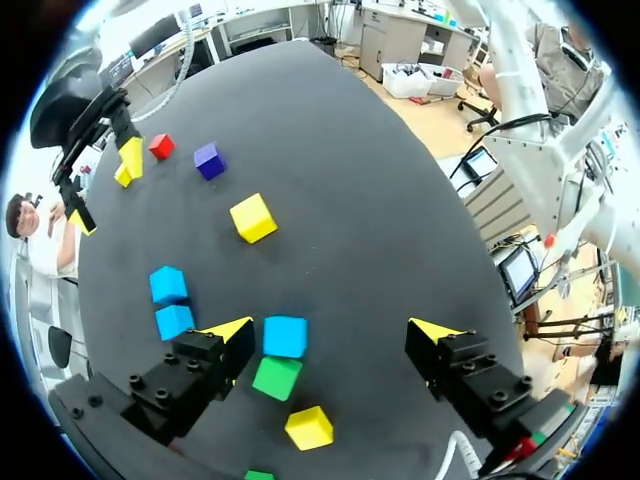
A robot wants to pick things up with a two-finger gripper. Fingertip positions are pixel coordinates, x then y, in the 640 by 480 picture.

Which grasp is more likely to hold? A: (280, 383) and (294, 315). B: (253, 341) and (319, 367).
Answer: B

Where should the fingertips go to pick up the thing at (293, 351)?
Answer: [[257, 346], [316, 361]]

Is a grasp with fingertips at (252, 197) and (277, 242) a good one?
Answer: Yes

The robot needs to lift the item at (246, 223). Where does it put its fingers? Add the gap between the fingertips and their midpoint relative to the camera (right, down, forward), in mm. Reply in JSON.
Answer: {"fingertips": [[234, 236], [280, 209]], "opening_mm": 54, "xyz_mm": [-72, -22, 201]}

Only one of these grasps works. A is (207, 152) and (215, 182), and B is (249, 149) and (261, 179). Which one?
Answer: A

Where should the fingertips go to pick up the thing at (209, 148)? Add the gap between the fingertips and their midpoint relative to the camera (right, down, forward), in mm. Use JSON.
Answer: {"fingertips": [[196, 175], [231, 154]], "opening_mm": 54, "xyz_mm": [-149, -102, 226]}

